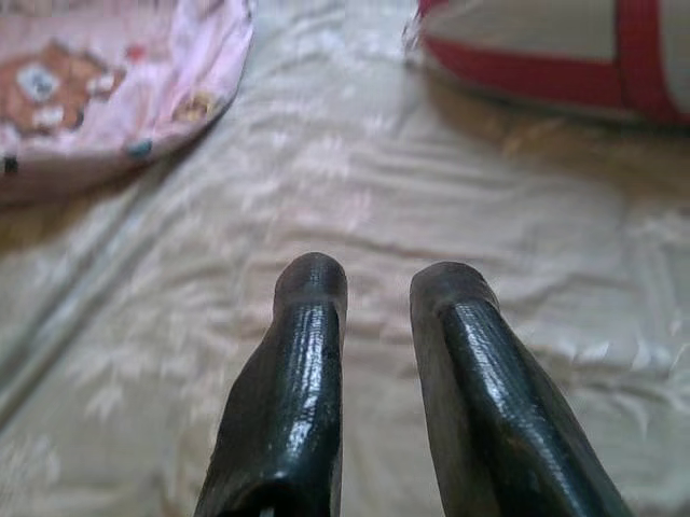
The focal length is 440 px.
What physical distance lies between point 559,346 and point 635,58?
1.248 ft

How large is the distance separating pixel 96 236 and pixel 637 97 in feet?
2.212

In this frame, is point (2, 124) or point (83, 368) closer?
point (83, 368)

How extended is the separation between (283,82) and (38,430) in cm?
54.9

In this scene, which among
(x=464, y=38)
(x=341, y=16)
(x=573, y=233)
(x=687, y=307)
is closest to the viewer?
(x=687, y=307)

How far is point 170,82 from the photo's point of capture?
612 millimetres

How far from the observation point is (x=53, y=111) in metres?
0.576

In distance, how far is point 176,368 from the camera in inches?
14.81

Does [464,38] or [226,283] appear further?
[464,38]

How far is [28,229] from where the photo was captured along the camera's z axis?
46.3 centimetres

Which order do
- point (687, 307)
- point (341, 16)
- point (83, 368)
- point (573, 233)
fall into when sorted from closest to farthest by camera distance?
point (83, 368), point (687, 307), point (573, 233), point (341, 16)

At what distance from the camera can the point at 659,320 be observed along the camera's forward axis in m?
0.420

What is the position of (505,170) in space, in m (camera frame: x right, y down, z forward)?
(0.206, -0.115, 0.563)

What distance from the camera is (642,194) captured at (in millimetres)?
540

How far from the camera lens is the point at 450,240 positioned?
0.483m

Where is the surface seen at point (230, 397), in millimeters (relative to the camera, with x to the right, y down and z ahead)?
(-18, 21, 67)

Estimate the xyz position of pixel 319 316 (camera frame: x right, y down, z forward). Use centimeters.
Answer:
(-0.4, 1.0, 7.3)

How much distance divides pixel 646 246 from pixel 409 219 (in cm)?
26.8

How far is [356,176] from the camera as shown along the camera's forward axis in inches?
21.49

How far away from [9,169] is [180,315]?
234 mm

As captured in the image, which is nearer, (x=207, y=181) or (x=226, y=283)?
(x=226, y=283)

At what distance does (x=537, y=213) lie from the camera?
1.689ft

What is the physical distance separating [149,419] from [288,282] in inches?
12.66
